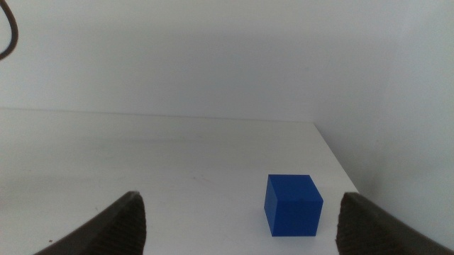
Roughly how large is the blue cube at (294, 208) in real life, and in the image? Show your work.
Physical size ≈ 6.8 cm
Edges: (294, 174), (294, 236)
Size in pixels = 236 - 174 = 62 px
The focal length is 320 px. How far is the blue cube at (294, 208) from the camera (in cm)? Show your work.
Distance from the camera = focal length * physical size / size in pixels = 320 * 6.8 / 62 = 35.1 cm
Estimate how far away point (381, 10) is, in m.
0.574
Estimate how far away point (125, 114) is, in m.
0.651
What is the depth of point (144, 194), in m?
0.415
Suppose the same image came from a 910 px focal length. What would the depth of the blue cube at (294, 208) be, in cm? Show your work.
Distance from the camera = focal length * physical size / size in pixels = 910 * 6.8 / 62 = 99.8 cm
